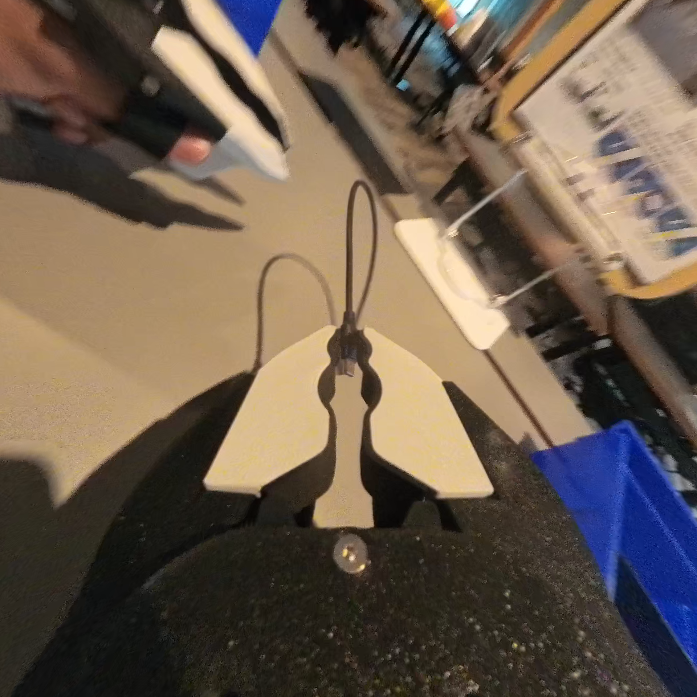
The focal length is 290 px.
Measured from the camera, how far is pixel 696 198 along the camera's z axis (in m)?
0.33

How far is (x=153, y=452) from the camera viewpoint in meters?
0.16

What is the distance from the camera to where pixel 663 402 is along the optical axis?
1.33 metres

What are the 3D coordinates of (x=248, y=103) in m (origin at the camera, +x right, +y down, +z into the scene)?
(-0.066, -0.161, 0.192)

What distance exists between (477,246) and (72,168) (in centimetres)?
243.7

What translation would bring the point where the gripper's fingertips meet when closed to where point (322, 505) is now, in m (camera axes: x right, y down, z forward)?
(-0.017, 0.116, 0.054)

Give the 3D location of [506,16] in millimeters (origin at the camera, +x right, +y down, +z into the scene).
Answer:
(2642, -5561, 4898)

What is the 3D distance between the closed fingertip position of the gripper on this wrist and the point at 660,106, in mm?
468

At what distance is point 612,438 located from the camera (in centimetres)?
29.1

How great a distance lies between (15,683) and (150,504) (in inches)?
5.15

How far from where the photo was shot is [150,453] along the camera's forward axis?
0.16 m

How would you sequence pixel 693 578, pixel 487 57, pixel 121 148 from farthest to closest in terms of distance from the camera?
pixel 487 57, pixel 693 578, pixel 121 148

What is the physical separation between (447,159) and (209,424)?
4.66 m

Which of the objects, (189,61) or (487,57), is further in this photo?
(487,57)

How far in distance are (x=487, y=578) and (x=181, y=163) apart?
0.22 metres

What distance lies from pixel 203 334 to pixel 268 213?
0.15 m

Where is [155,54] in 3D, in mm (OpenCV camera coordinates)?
(-86, -131, 130)

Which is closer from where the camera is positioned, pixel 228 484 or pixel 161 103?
pixel 228 484

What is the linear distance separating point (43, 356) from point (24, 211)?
94 mm

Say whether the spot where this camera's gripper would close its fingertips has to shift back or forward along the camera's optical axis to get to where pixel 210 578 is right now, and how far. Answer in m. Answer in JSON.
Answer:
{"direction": "back", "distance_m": 0.098}

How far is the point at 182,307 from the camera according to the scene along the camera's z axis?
0.661 feet

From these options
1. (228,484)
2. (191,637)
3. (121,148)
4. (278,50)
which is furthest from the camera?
(278,50)

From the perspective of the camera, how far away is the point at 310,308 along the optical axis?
0.27 metres

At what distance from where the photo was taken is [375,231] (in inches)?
15.39

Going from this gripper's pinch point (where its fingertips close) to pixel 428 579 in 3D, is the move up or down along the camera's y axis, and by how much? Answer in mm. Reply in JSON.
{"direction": "down", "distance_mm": 47}

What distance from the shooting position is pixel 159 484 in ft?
0.20
